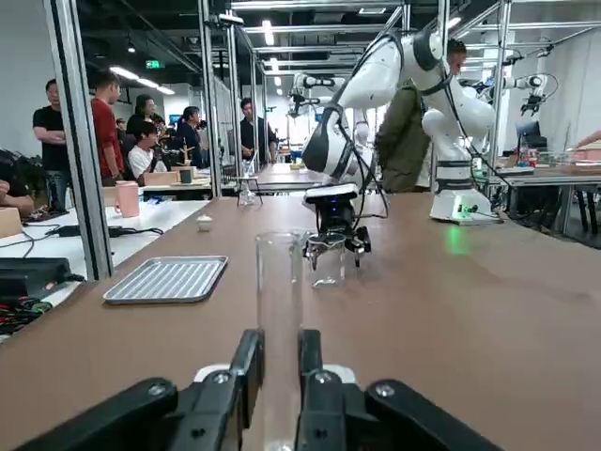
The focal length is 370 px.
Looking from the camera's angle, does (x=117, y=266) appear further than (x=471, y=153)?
No

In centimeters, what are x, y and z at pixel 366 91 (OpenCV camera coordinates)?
(14.9, -32.2, 84.1)

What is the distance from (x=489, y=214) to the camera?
48.80 inches

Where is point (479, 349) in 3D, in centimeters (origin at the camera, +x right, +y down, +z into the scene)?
(24.2, 16.2, 49.5)

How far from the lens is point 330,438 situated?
76 mm

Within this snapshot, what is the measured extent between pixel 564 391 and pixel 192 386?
1.529 feet

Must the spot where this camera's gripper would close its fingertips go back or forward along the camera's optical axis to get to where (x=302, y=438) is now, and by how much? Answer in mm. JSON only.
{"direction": "back", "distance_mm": 80}

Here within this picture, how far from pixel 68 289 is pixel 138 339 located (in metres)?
0.313

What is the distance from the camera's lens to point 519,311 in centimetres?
59.9

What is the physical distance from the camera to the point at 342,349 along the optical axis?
1.654ft

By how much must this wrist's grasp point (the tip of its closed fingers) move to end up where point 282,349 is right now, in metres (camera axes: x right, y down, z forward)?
(0.000, -0.004, -0.012)

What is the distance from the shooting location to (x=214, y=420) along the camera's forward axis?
82 mm

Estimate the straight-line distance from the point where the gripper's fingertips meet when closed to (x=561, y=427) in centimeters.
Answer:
36.2

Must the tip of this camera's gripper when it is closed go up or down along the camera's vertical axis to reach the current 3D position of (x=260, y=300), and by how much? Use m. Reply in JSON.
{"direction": "up", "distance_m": 0.023}

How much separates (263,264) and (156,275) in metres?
0.725

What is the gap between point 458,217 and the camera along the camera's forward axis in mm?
1234

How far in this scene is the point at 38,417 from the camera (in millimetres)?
389

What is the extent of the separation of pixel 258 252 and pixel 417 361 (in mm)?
399

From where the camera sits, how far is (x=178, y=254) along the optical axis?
0.967 meters

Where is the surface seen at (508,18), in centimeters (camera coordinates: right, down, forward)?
(145.7, -150.0, 255.0)

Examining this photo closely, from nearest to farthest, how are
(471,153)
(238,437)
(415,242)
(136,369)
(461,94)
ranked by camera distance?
(238,437) → (136,369) → (415,242) → (461,94) → (471,153)

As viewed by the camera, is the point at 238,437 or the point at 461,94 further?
the point at 461,94

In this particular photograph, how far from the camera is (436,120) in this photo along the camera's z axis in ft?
4.045

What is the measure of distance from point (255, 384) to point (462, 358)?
424 mm

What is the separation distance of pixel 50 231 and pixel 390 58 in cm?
126.9

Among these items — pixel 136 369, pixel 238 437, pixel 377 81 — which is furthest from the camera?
pixel 377 81

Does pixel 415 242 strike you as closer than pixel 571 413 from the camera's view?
No
